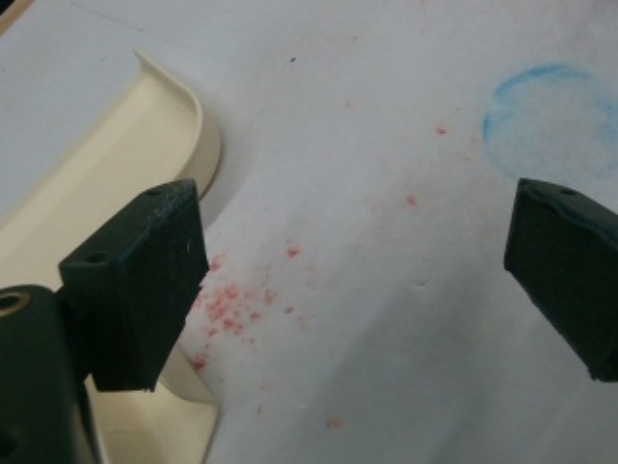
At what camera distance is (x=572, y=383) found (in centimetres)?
10.3

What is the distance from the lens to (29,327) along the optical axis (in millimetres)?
67

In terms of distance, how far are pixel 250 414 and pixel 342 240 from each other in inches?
2.52

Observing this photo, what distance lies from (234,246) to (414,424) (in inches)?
3.53

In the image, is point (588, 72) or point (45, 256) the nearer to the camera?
point (588, 72)

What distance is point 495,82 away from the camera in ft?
0.485

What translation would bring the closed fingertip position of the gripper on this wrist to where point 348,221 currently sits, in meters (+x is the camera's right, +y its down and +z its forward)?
(0.003, 0.001, 0.041)

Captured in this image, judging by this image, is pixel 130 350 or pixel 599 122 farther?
pixel 599 122

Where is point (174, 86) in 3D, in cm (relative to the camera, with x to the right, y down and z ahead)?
(-6.2, -6.7, 19.7)

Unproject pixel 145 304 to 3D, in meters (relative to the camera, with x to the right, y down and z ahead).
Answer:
(-0.031, 0.014, 0.081)

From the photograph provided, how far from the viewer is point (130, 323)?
0.076 metres

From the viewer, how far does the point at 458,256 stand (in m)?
0.128

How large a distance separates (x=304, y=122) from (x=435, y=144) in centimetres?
5.7

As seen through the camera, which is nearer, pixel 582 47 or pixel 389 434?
pixel 389 434

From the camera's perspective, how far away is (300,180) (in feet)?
0.540

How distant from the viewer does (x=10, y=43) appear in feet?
1.068

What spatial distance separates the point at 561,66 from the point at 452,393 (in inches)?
4.57

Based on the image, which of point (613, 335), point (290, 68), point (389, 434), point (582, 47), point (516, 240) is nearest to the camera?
point (613, 335)

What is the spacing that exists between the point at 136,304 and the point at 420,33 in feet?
0.507

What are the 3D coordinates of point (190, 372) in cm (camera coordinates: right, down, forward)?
(-4.0, 4.8, 14.5)

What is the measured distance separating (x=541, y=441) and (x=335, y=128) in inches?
4.93

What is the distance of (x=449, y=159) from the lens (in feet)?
0.469

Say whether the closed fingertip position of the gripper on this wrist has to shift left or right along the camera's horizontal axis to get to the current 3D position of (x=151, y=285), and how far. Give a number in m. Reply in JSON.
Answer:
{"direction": "left", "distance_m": 0.042}

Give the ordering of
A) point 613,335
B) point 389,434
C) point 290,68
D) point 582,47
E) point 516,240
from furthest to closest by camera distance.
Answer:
1. point 290,68
2. point 582,47
3. point 389,434
4. point 516,240
5. point 613,335

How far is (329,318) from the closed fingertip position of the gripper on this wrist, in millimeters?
44

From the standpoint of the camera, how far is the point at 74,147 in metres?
0.230

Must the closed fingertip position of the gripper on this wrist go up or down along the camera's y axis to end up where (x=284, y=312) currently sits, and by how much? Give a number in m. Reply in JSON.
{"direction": "down", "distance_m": 0.032}
